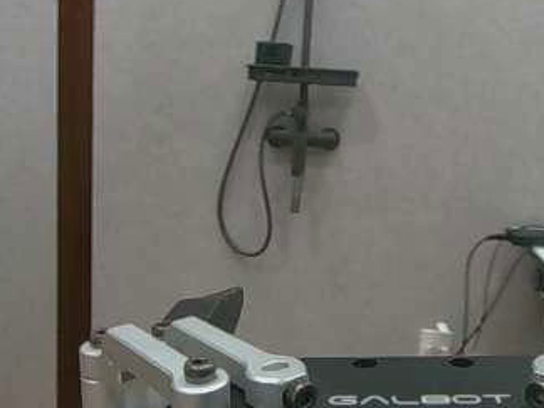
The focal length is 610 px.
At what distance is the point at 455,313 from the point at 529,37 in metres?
0.749

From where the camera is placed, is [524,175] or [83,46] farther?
[524,175]

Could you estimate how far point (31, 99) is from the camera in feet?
5.425

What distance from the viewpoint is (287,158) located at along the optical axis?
1.592m

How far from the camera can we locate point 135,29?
62.26 inches

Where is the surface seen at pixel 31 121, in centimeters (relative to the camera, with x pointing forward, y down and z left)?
(166.6, -22.2, 62.7)

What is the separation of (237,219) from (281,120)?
0.292m

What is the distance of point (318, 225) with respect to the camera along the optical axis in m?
1.622

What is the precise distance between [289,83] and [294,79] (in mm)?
17

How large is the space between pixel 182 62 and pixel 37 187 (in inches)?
20.18

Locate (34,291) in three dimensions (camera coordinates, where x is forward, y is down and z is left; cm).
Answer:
(176.4, 22.8, 63.3)

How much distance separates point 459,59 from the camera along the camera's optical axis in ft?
4.861

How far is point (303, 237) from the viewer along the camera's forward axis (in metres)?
1.634

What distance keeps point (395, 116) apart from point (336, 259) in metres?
0.409

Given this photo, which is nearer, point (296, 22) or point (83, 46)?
point (83, 46)

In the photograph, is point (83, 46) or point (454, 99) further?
point (454, 99)

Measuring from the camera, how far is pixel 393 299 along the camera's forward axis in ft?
5.360

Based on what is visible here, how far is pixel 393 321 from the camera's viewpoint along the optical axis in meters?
1.646

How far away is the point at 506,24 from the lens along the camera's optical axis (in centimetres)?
144.7

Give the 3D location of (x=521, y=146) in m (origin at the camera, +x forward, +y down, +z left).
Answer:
(1.503, -0.146, -0.646)

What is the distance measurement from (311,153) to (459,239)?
1.475 feet
